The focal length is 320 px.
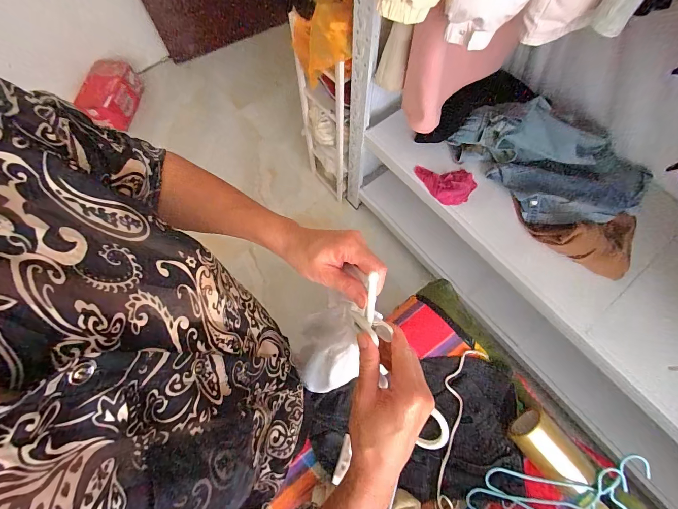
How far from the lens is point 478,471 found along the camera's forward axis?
723mm

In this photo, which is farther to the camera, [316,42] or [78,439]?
[316,42]

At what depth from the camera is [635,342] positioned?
90.1cm

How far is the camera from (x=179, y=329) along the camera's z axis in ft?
0.826

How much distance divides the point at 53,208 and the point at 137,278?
0.066 m

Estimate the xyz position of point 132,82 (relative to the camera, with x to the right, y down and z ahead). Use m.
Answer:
(-1.104, -0.919, 1.710)

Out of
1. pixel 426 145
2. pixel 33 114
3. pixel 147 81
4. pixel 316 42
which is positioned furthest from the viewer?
pixel 147 81

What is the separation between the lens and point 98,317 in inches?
7.89

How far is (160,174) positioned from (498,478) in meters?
0.890

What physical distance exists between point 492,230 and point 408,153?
0.382m

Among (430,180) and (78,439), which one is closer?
(78,439)

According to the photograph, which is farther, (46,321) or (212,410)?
(212,410)

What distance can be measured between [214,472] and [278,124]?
1.831 meters

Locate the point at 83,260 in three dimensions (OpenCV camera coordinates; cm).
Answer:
(-16.4, 0.4, 20.5)

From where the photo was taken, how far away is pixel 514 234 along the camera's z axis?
1.033 metres

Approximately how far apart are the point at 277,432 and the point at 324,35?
3.342 feet

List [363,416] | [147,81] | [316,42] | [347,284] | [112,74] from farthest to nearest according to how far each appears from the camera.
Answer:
[147,81] → [112,74] → [316,42] → [347,284] → [363,416]

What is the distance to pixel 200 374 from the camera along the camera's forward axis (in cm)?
25.3

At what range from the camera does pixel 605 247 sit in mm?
932

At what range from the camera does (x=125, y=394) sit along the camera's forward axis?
194 millimetres

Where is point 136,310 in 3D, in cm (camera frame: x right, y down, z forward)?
(-14.3, 4.0, 22.6)

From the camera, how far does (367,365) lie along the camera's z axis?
0.319 meters

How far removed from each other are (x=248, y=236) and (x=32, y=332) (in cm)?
24.0
